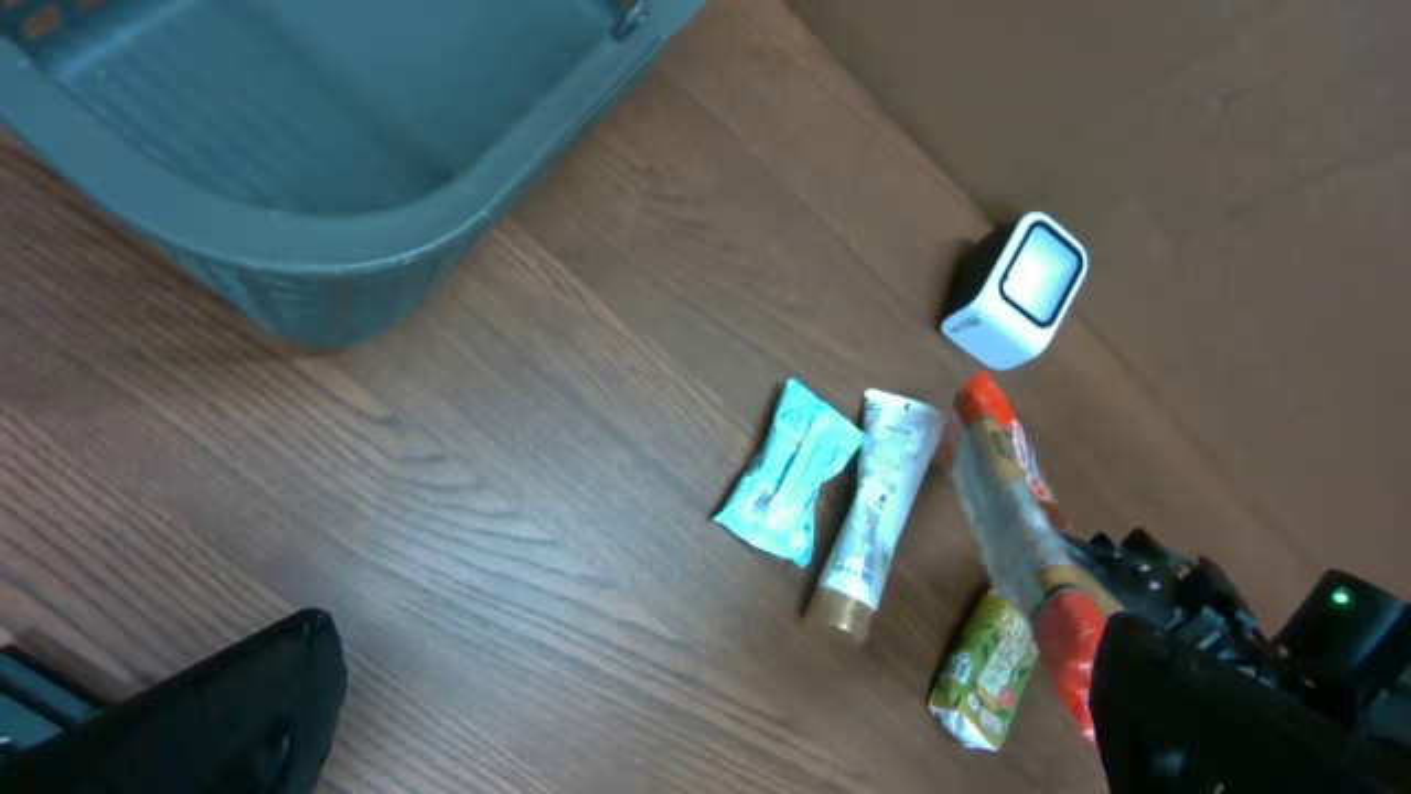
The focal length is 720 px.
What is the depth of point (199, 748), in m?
0.068
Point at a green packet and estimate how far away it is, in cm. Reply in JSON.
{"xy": [982, 680], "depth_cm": 56.5}
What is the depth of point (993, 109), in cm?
66.9
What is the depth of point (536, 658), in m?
0.465
